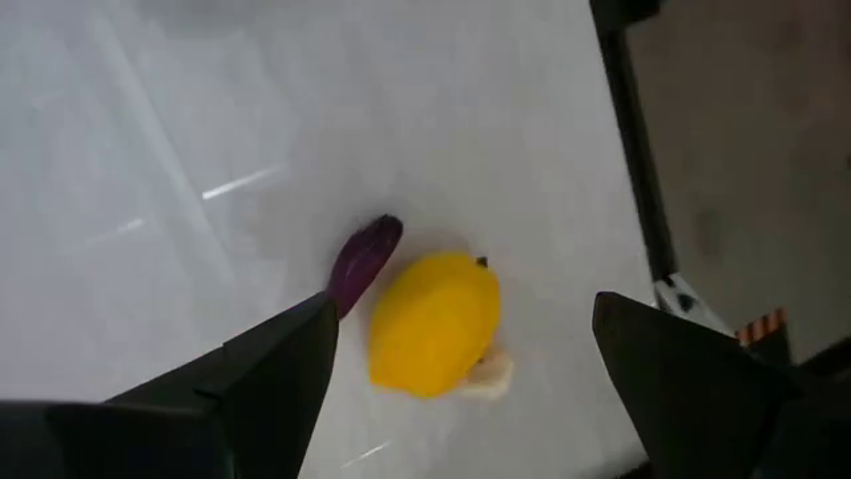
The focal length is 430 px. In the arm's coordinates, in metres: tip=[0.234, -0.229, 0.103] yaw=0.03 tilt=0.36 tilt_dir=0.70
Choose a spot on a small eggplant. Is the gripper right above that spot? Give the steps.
Small eggplant: at (370, 245)
Spot straight below the gripper: (398, 265)
Offset right in the image: about -0.013 m
Offset up in the image: about 0.009 m
Image right, in the arm's axes = (cos(yaw), sin(yaw)) = (cos(0.03), sin(0.03)) = (1.000, 0.030)
Image up, in the arm's axes = (-sin(yaw), cos(yaw)) = (-0.030, 1.000)
Move = offset right * image right + offset up * image up = -0.013 * (1.000, 0.030) + 0.009 * (-0.030, 1.000) = (-0.013, 0.009) m
Target = tip + move = (0.234, -0.229) + (-0.013, 0.009) = (0.221, -0.220) m
Distance to move = sqrt((-0.013)^2 + 0.009^2) = 0.016 m
Lined up (within 0.02 m)? 0.016 < 0.02, so yes
